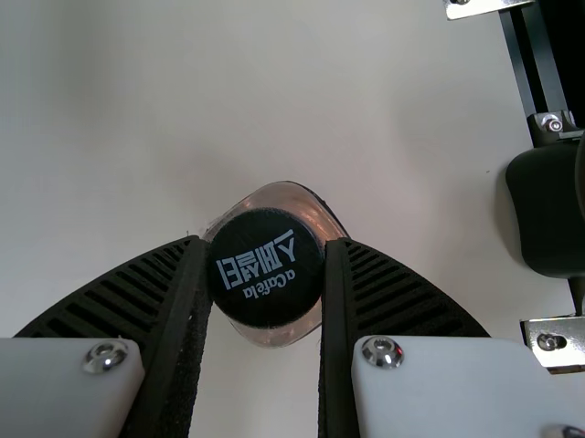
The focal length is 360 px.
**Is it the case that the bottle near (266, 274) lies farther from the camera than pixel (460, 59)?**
Nope.

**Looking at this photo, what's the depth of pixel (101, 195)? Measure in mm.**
Pixel (101, 195) sits about 299 mm away.

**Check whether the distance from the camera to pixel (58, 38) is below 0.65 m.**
Yep.

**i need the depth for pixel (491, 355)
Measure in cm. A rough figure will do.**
Around 7 cm.

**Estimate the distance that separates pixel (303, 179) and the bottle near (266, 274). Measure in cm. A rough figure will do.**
That's roughly 17 cm.

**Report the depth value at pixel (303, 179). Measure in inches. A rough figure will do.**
Pixel (303, 179) sits about 11 in away.

